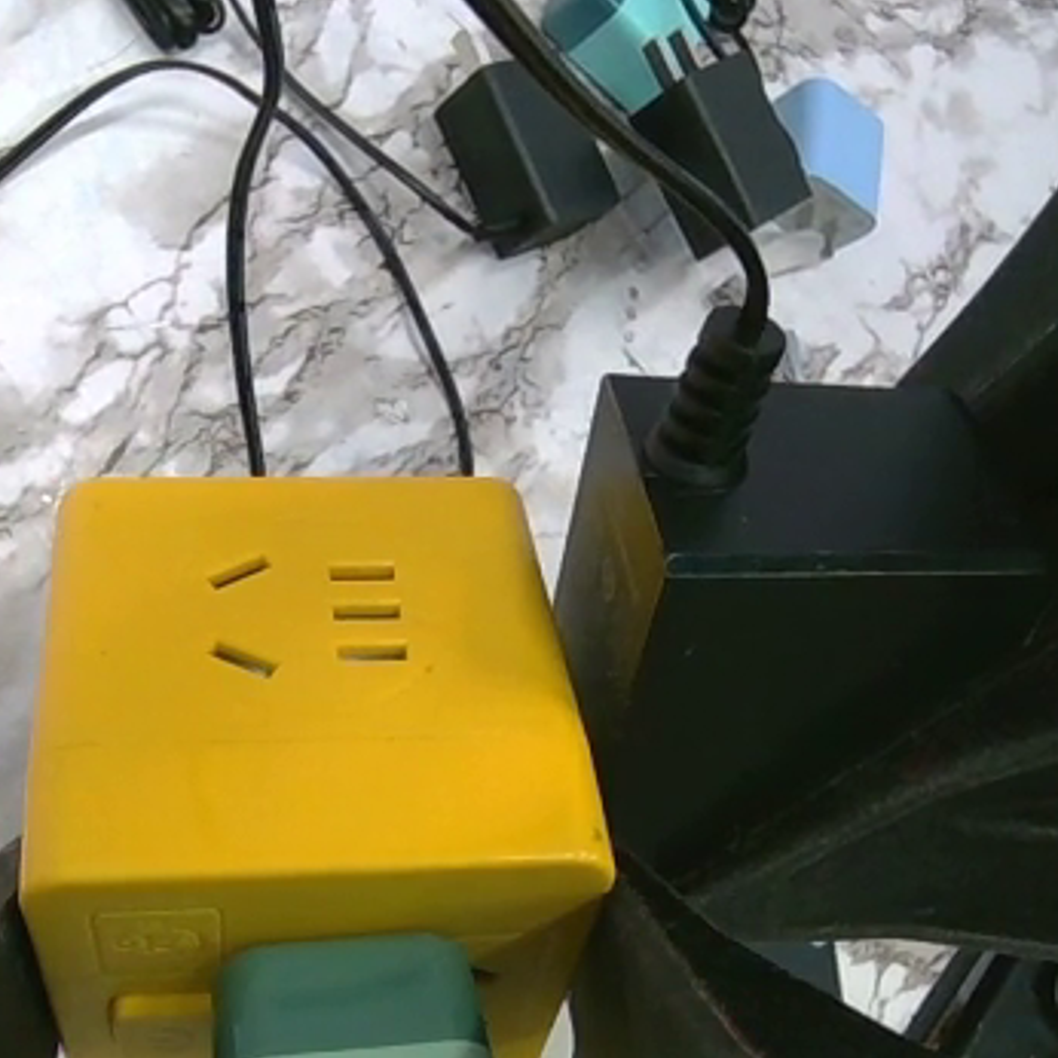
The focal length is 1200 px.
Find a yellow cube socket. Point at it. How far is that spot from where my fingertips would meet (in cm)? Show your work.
Where the fingertips would meet: at (325, 864), depth ≈ 14.9 cm
Yellow cube socket: at (304, 735), depth ≈ 12.4 cm
Ahead = object depth - fingertip depth = 12.4 - 14.9 = -2.5 cm
Right of the fingertips ≈ -0.1 cm
Down from the fingertips ≈ -1.6 cm
Straight-line distance = √(ahead² + right² + down²) = √((-2.5)² + (-0.1)² + (-1.6)²) = 3.0 cm
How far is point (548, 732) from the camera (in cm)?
12.7
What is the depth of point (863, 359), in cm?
45.9
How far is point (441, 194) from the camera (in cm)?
35.6
